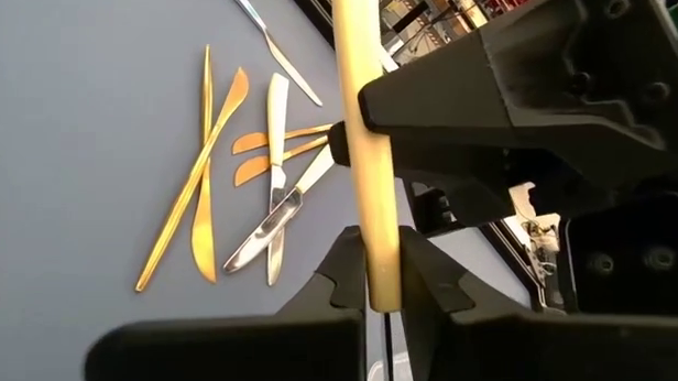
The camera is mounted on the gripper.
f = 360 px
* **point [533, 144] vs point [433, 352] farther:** Point [533, 144]
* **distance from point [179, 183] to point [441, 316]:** 23.7 cm
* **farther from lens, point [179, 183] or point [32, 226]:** Point [179, 183]
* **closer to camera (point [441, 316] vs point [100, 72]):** Point [441, 316]
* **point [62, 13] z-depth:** 25.1 cm
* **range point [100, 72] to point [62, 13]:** 5.0 cm
